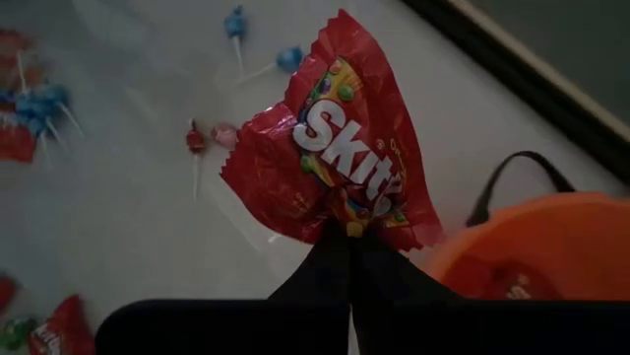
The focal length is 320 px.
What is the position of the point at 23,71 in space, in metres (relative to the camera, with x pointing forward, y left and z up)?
(0.420, 0.389, 0.142)

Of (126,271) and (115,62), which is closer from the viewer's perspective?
(126,271)

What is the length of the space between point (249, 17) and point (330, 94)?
328 millimetres

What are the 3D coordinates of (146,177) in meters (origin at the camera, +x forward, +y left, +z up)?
(0.367, 0.197, 0.001)

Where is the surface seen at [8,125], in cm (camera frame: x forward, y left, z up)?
(39.9, 38.9, 6.7)

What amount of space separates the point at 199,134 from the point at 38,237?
244mm

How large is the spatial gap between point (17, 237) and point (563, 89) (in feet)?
2.040

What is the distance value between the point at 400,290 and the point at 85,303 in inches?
16.90

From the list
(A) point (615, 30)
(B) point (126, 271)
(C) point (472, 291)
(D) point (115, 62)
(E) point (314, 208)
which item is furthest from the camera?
(D) point (115, 62)

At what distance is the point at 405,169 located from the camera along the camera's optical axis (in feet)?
0.347

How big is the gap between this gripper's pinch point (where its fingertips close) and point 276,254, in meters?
0.231

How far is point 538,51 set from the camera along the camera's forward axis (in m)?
0.303

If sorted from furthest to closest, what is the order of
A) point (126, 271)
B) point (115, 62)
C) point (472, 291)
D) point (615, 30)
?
1. point (115, 62)
2. point (126, 271)
3. point (615, 30)
4. point (472, 291)

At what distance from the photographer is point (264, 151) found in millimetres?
99

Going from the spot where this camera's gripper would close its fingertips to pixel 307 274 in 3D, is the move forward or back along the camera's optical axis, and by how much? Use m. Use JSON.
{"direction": "back", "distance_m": 0.041}

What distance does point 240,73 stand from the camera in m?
0.360

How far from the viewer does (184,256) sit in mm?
345

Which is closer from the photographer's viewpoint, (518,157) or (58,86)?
(518,157)

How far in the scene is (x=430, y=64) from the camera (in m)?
0.321

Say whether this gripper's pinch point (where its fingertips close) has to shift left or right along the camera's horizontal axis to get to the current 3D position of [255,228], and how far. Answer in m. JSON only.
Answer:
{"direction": "left", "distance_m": 0.075}

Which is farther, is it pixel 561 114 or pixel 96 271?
pixel 96 271

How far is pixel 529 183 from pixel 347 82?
0.270 metres

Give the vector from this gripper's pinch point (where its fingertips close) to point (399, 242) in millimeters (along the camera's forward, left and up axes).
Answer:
(3, -18, -4)

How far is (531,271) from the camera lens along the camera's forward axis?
26.2 centimetres

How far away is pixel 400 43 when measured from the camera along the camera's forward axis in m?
0.329

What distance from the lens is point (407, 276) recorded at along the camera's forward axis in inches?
2.64

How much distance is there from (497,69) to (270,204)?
11.56 inches
